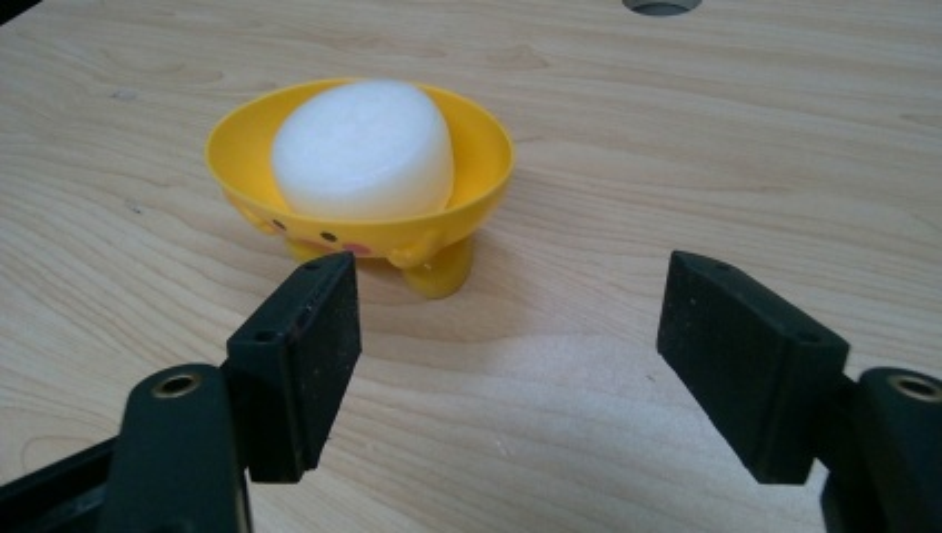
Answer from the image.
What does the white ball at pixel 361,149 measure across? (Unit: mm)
around 62 mm

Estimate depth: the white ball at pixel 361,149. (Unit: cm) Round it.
around 16 cm

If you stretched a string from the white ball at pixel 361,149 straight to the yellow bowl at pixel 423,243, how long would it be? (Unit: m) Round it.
around 0.04 m

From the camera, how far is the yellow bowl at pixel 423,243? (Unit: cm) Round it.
around 16 cm

